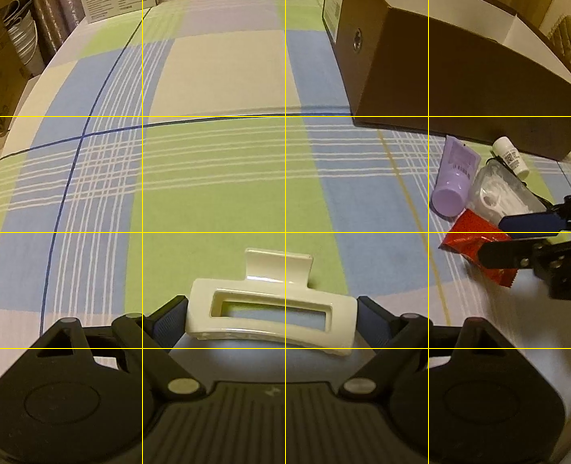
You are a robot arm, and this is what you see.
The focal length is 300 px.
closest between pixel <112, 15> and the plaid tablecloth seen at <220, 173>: The plaid tablecloth seen at <220, 173>.
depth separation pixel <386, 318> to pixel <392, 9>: 42 mm.
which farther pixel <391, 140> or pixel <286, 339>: Pixel <391, 140>.
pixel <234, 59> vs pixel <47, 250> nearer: Pixel <47, 250>.
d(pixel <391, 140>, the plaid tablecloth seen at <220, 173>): 159 mm.
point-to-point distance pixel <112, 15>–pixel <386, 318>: 577 mm.
